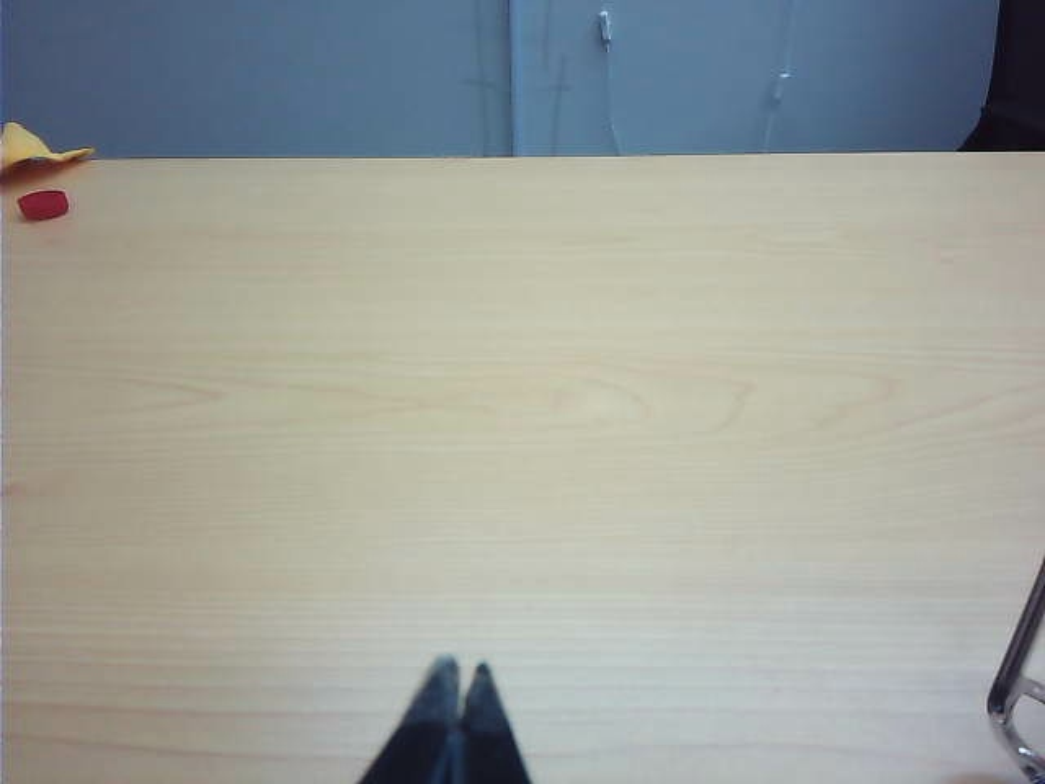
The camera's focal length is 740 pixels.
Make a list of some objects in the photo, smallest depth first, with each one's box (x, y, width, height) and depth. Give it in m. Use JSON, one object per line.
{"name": "red bottle cap", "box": [18, 189, 51, 31], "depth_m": 0.574}
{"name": "yellow cloth", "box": [0, 122, 95, 50], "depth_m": 0.662}

